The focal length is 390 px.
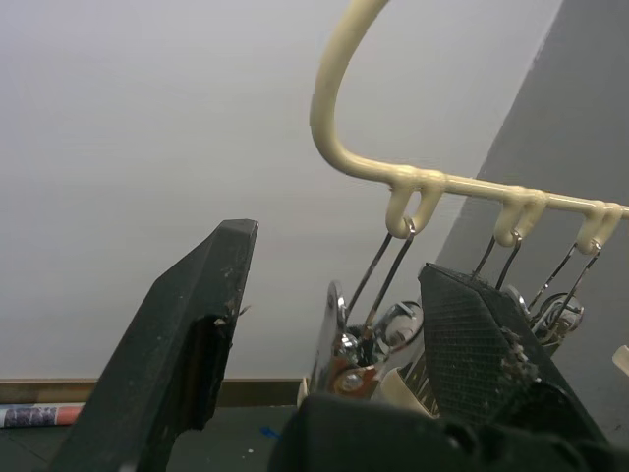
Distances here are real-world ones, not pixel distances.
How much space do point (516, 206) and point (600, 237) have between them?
2.82 inches

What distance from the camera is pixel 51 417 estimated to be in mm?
806

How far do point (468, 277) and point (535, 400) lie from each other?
0.032m

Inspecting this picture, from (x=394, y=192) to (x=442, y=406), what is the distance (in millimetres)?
93

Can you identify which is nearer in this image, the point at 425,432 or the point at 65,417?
the point at 425,432

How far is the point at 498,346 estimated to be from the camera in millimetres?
70

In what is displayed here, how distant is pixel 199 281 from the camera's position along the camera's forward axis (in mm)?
71

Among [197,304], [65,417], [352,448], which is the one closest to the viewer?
[352,448]

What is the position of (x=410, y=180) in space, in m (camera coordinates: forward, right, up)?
(0.150, 0.037, 0.021)

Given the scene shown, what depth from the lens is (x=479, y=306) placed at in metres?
0.079

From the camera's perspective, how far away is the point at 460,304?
8.4cm

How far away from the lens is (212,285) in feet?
0.230

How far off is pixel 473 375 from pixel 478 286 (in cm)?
1.9

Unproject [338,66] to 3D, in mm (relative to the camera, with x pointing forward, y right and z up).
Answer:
(121, 7, 53)

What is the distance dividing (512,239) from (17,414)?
997 millimetres

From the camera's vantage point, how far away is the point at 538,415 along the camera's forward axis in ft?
0.200

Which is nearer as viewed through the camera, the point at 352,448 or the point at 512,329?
the point at 352,448

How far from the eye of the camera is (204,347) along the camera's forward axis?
65 mm

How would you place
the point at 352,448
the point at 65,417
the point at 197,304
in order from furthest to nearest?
the point at 65,417, the point at 197,304, the point at 352,448

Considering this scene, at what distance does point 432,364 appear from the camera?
3.40 inches

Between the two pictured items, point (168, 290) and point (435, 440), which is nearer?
point (435, 440)

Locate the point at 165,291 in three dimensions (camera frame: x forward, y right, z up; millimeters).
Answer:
(69, -27, -10)

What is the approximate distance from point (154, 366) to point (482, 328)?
59 millimetres
